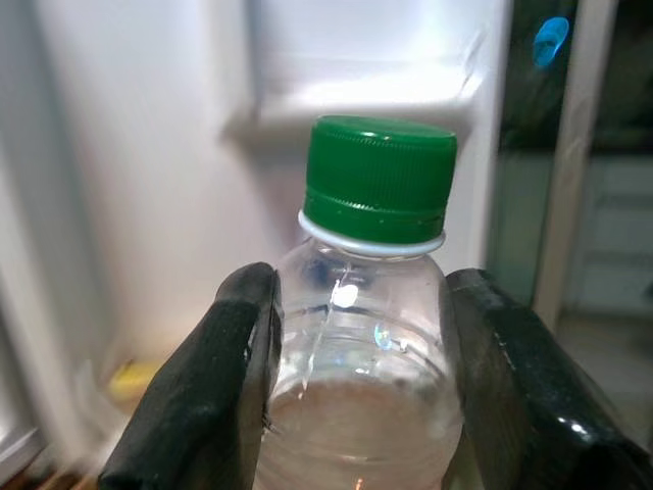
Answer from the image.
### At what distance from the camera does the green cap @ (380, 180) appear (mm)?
About 72mm.

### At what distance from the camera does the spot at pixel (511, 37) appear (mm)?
About 278mm.

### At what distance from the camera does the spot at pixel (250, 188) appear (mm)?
About 295mm.

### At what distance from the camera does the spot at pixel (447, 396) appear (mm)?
About 92mm.

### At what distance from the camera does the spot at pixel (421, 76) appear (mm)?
About 287mm.

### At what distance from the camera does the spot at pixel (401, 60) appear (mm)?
About 282mm.

